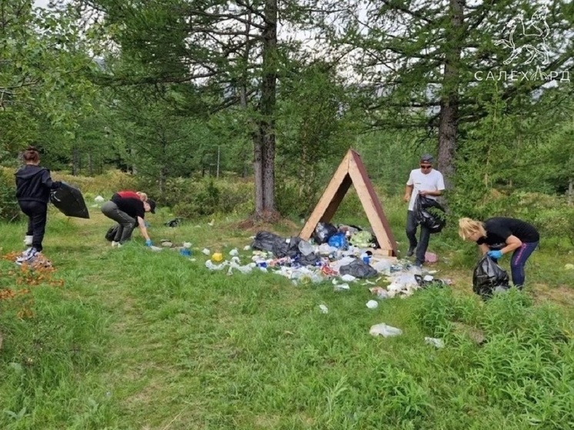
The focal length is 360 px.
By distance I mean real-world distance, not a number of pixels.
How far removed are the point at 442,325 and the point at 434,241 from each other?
13.3ft

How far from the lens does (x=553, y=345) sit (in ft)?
8.64

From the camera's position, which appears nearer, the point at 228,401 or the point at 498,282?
the point at 228,401

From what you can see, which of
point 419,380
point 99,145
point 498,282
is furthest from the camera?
point 99,145

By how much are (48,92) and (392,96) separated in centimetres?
603

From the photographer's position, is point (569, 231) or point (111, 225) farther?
point (111, 225)

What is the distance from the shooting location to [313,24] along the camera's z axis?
7637mm

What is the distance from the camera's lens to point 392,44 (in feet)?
21.3

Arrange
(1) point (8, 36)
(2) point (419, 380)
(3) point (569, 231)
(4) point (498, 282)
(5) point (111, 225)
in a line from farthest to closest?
1. (5) point (111, 225)
2. (3) point (569, 231)
3. (4) point (498, 282)
4. (1) point (8, 36)
5. (2) point (419, 380)

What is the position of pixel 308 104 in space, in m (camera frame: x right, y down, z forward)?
(0.47, -2.48, 8.02)

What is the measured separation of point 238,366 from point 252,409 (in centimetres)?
48

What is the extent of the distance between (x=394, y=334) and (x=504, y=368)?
94 centimetres

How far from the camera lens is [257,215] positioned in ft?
27.6

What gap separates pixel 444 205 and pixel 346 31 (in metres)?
3.86

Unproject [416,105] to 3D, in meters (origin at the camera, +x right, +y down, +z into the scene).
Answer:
(2.76, -2.34, 7.61)

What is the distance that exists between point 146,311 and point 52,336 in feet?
2.98

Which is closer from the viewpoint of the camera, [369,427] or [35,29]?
[369,427]

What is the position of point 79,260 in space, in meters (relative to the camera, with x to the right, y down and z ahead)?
(-3.16, 0.69, 5.46)

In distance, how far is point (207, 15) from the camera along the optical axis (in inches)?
265

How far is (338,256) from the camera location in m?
6.00

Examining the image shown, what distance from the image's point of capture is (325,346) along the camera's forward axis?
10.1 feet

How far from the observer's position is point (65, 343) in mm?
2924

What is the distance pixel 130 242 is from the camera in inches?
243
